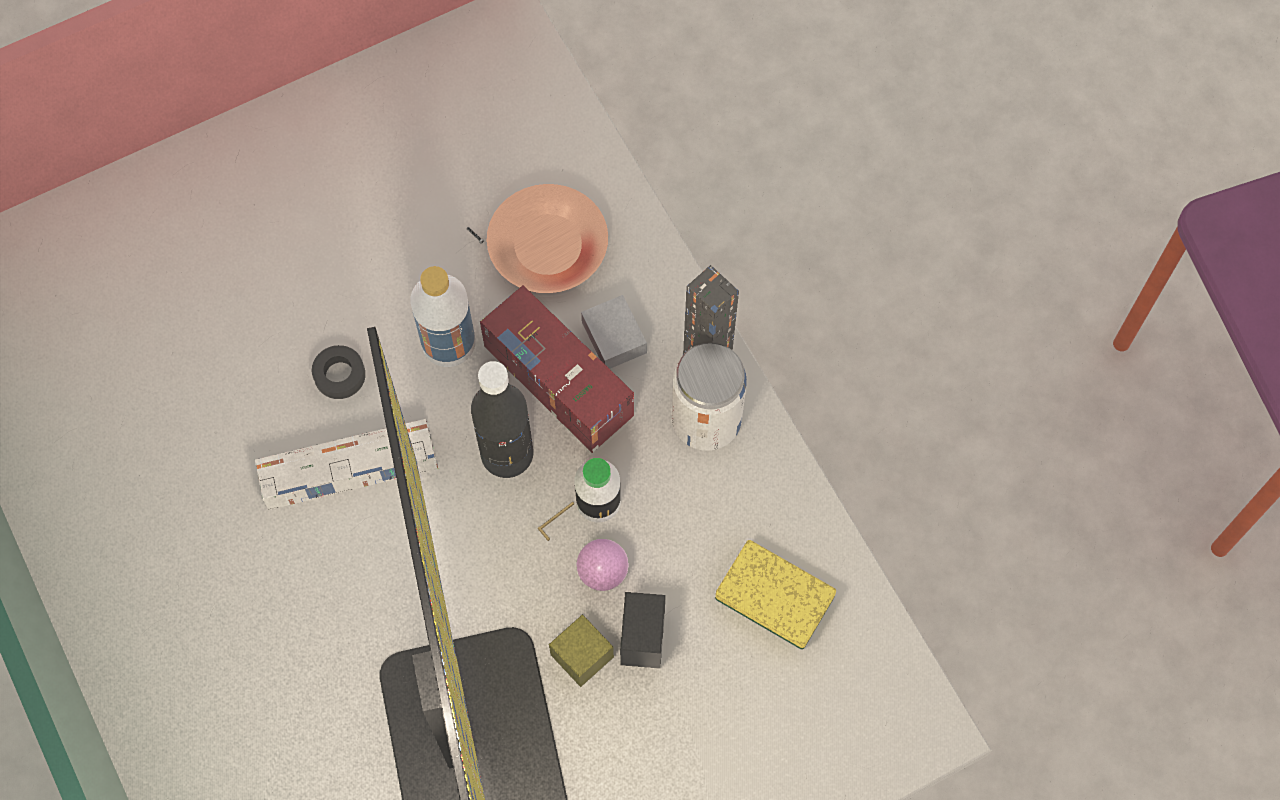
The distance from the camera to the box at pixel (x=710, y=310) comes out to 2.08 meters.
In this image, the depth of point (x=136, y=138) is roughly 2.35 meters.
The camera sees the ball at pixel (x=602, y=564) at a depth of 2.12 meters.
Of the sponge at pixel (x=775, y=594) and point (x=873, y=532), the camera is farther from point (x=873, y=532).
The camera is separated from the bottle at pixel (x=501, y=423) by 2.08 meters.
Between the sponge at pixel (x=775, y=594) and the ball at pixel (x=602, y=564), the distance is 0.19 meters.
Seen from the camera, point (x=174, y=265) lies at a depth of 2.32 meters.
